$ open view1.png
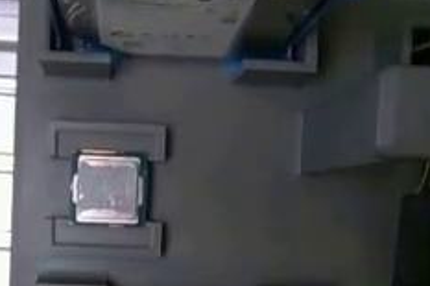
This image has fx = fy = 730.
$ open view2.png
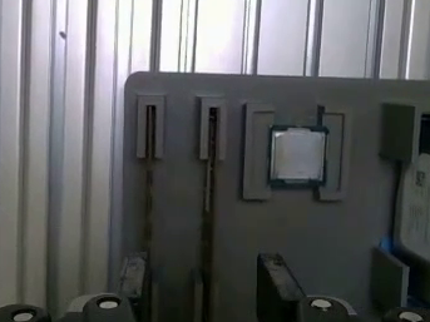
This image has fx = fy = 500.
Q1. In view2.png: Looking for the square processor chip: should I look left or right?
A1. right

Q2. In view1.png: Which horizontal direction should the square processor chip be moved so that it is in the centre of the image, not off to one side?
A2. right

